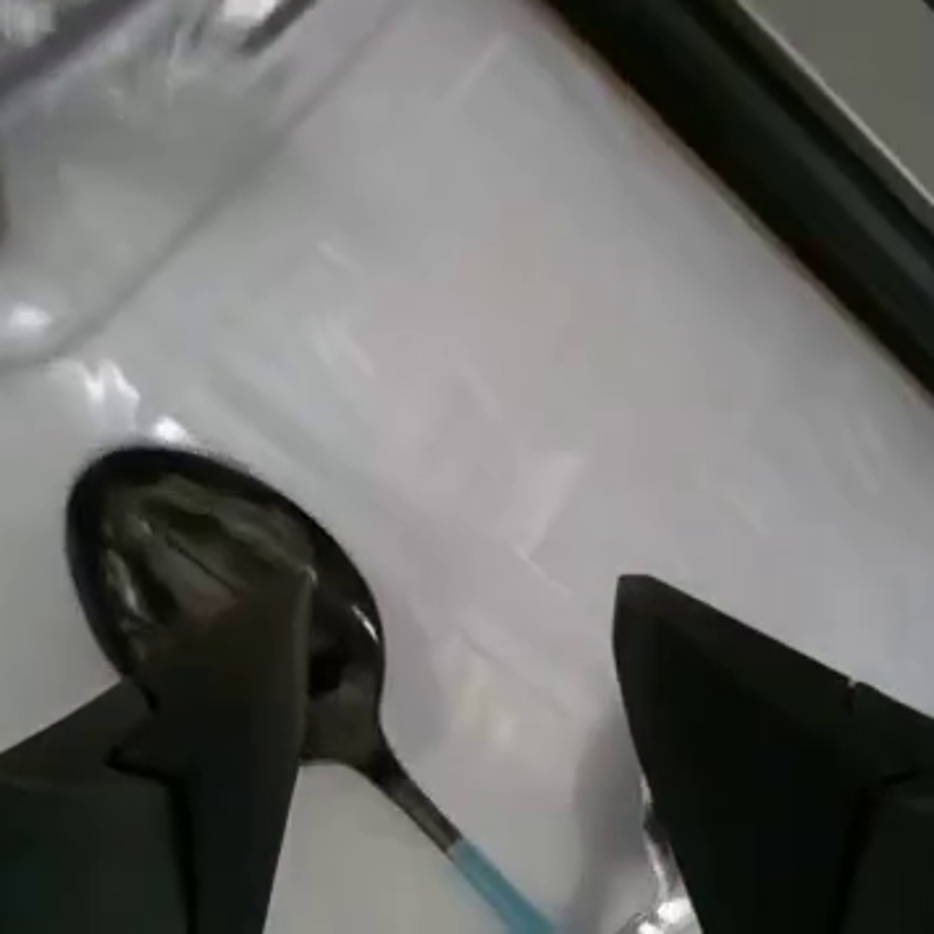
<question>In image pixels, stepping by dx = x of the teal handle at pixel 494,890 minus x of the spoon at pixel 184,528 moves you which way, right or left?</question>
<answer>Right.</answer>
<question>With left and right reversed by mistake, which of the teal handle at pixel 494,890 or the spoon at pixel 184,528 would be picked as 'the one on the right'?</question>
<answer>The spoon.</answer>
